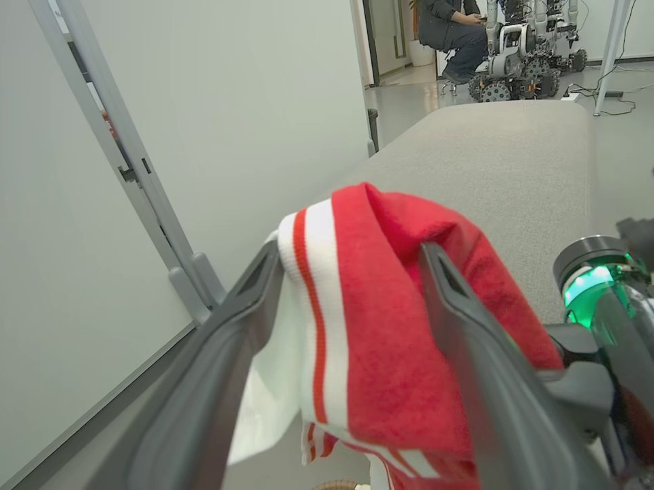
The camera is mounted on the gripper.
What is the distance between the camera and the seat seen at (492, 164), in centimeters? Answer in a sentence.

Along the camera's viewing axis, the seat seen at (492, 164) is 66 cm out.

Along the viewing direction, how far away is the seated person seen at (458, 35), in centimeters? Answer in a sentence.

In this image, the depth of the seated person seen at (458, 35) is roughly 257 cm.

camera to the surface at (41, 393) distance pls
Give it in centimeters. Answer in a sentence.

In camera coordinates, the surface at (41, 393) has a depth of 65 cm.

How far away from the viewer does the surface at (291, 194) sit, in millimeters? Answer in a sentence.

Seen from the camera, the surface at (291, 194) lies at a depth of 1130 mm.

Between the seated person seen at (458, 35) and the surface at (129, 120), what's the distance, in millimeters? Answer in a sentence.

Taking depth into account, the seated person seen at (458, 35) and the surface at (129, 120) are 2788 mm apart.

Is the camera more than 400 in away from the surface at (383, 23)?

No

